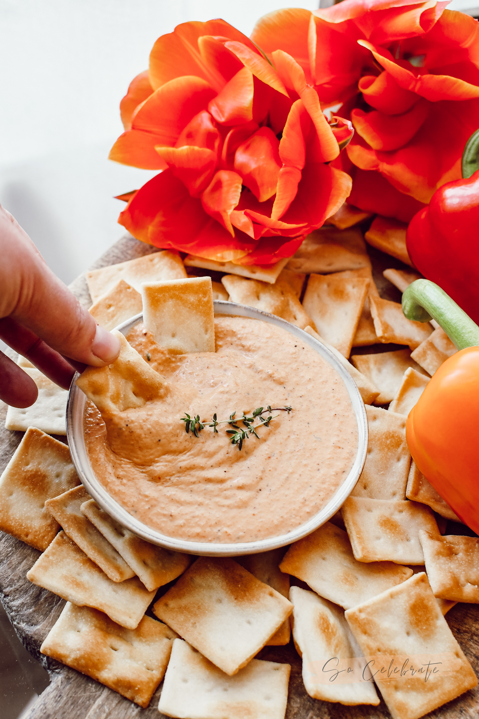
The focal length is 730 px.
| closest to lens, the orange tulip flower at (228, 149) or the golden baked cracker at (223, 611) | The golden baked cracker. |
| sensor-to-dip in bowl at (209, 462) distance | 30 cm. |
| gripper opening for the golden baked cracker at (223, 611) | 4 cm. |
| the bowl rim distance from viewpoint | 28 cm. |
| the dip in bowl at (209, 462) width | 12 cm. |
